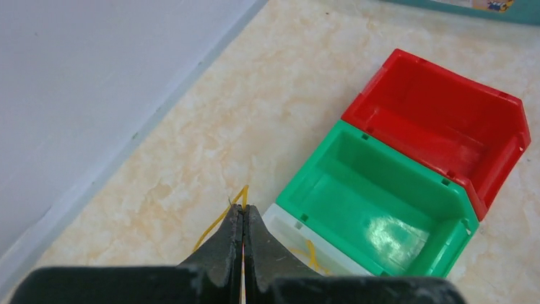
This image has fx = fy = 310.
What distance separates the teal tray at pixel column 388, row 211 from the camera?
About 14.8 inches from the camera.
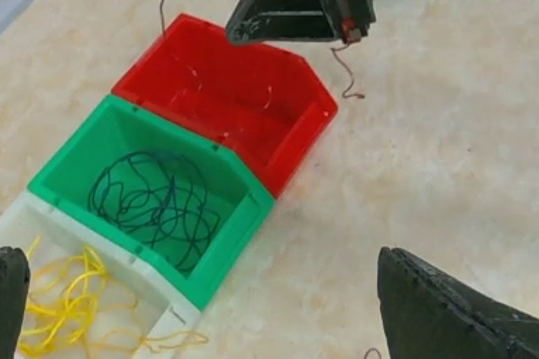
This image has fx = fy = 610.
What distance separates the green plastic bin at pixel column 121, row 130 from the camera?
About 23.1 inches from the camera.
